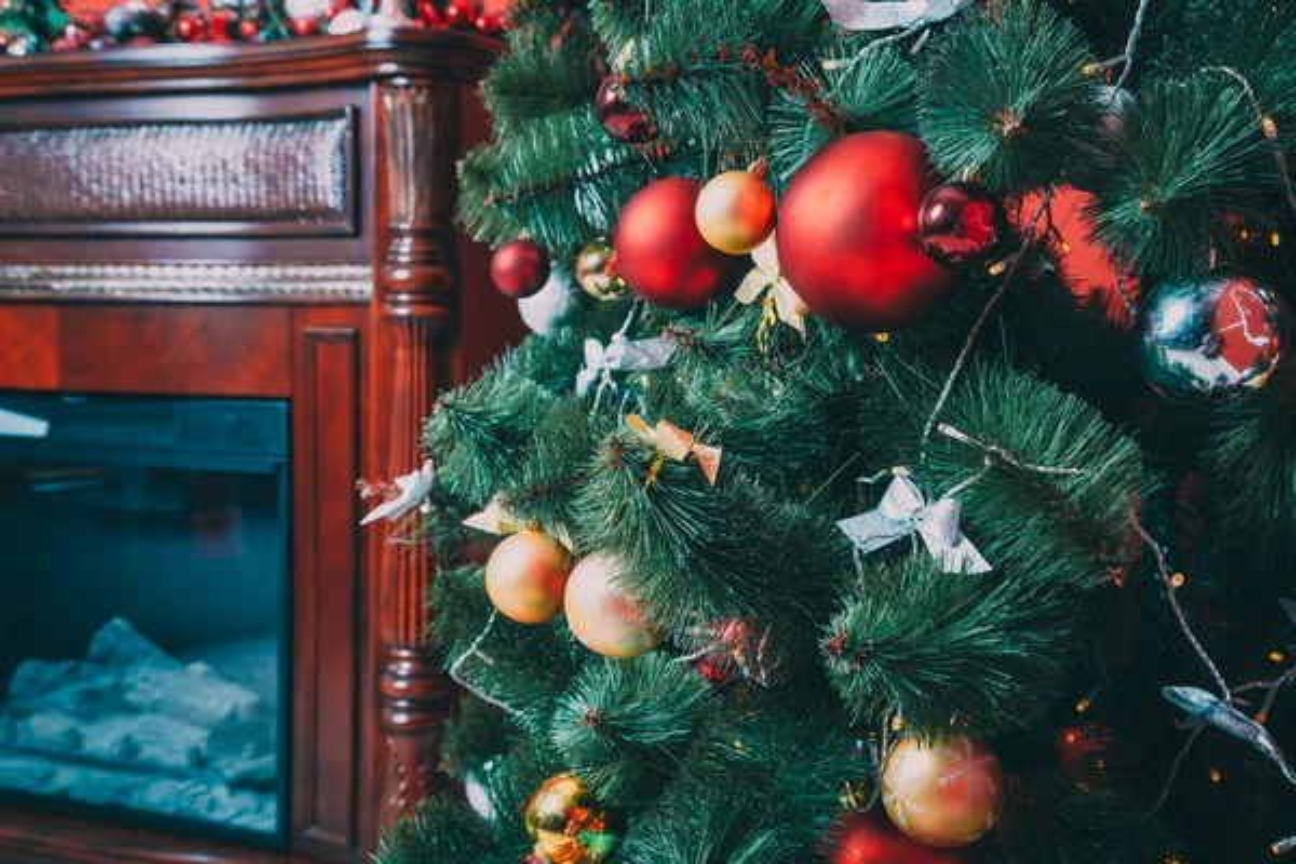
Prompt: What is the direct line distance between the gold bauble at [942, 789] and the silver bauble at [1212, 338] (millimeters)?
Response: 268 mm or so.

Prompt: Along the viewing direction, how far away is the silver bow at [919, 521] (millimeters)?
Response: It's 960 mm away.

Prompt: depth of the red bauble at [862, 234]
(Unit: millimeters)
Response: 938 mm from the camera.

